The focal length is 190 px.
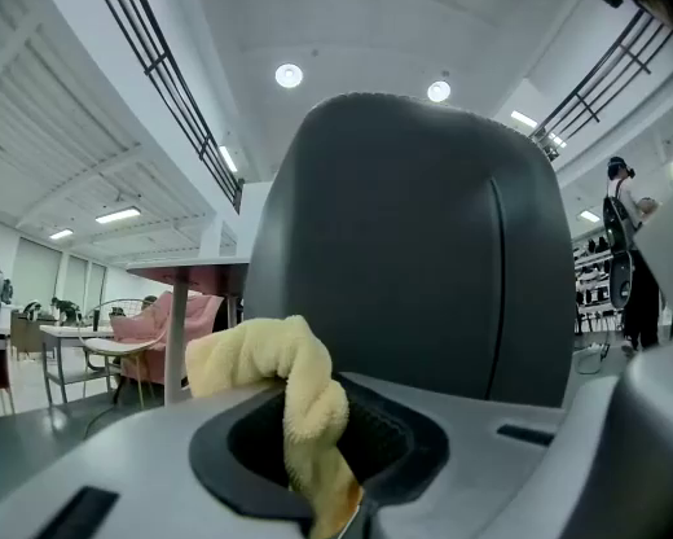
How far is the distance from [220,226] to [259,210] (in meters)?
1.157

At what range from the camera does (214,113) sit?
3020 mm

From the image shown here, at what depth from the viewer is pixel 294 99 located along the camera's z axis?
4.222m

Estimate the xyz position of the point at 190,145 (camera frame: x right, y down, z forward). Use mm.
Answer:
(-1862, -1682, 1938)

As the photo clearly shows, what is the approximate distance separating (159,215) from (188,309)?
3.108 metres

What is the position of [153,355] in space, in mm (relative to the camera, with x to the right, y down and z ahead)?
(-1095, 514, 816)

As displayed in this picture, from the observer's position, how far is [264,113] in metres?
4.508

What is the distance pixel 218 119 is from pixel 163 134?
2.645 m

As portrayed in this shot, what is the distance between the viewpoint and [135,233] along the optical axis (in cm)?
313.0

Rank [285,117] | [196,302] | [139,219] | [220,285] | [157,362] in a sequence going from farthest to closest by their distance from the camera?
[285,117], [139,219], [196,302], [157,362], [220,285]

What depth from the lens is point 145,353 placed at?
2.576 ft

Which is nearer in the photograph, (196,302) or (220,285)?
(220,285)

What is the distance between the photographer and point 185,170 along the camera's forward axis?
193.2 centimetres

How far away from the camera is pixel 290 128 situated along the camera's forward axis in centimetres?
522.3

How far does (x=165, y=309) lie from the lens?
130.0cm

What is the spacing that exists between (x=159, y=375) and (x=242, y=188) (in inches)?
173.97

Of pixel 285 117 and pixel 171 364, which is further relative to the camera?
pixel 285 117

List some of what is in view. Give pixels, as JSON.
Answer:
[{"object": "cloth", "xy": [290, 385]}]
